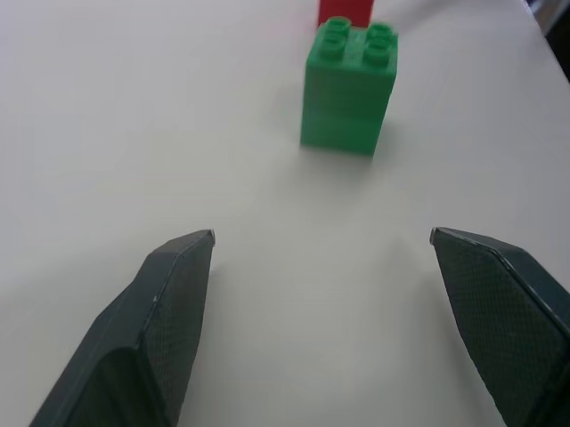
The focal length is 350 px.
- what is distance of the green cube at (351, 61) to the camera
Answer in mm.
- About 123 mm
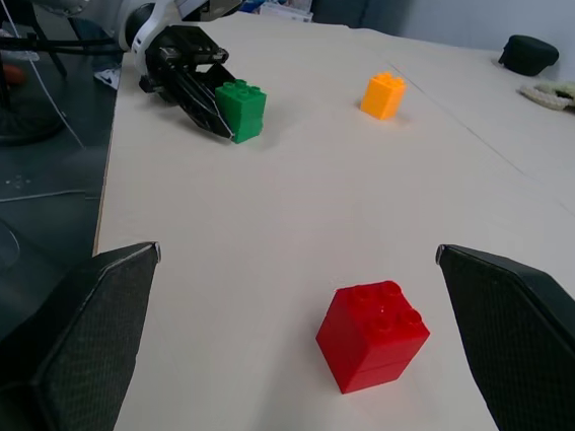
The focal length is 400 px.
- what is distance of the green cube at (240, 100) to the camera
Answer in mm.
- About 313 mm
